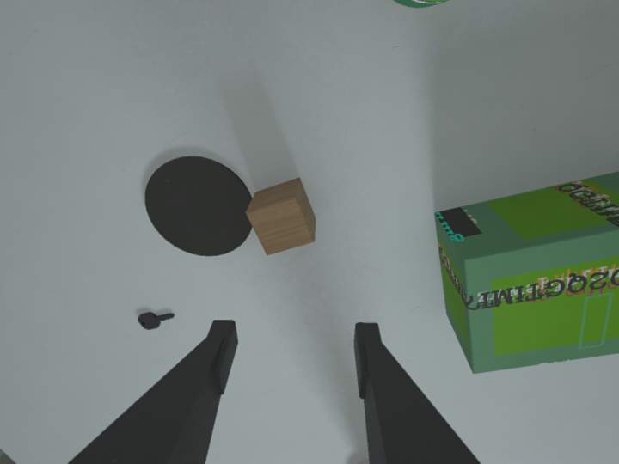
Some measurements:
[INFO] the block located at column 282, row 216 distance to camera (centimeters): 23.5
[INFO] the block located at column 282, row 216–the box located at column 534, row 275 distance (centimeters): 16.8
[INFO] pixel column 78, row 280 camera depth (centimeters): 32.3
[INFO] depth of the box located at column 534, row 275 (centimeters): 21.6
